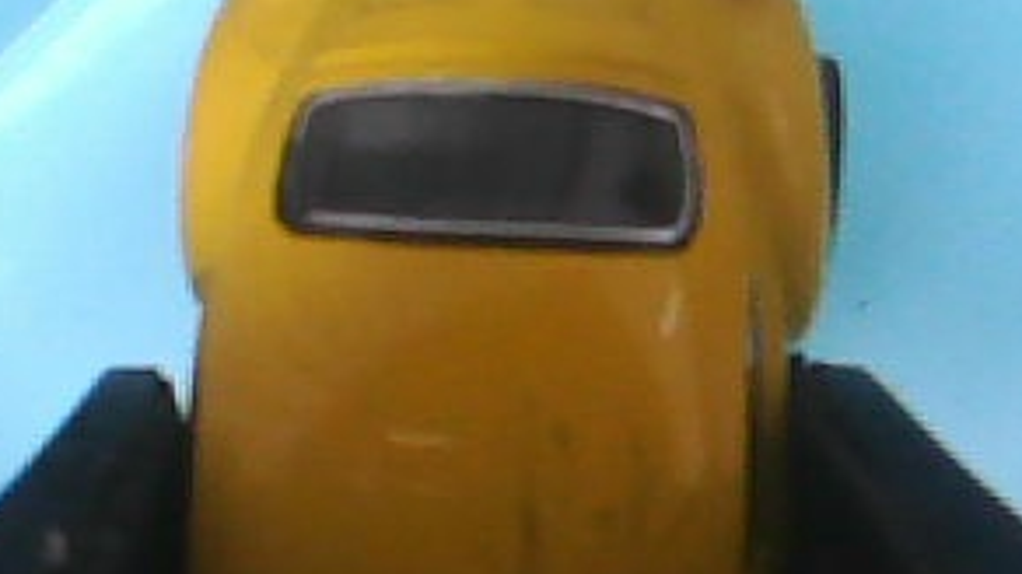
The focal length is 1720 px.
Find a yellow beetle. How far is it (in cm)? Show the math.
Pixel: (516, 141)
Endpoints: (198, 400), (782, 422)
Apparent span = sqrt((782 - 198)**2 + (422 - 400)**2) = 584 px
Actual span ~ 3.5 cm
Depth = focal length * actual span / apparent span = 1720 * 3.5 / 584 = 10.3 cm
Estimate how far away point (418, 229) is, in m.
0.100
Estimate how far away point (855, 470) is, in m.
0.096
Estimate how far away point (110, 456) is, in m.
0.098
